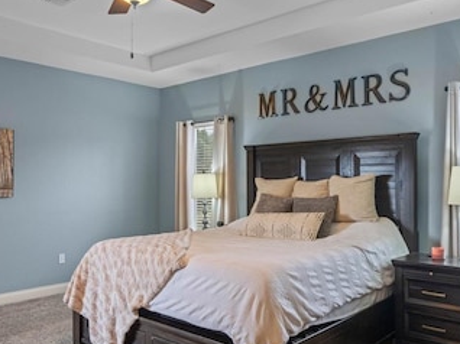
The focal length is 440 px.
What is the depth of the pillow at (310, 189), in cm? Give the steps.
Edge pixels: (293, 189), (328, 188)
Physical span: about 34.7 cm
Span in the image = sqrt((328 - 293)^2 + (189 - 188)^2) = 35 px
Depth = focal length * physical span / span in the image = 440 * 34.7 / 35 = 436.2 cm
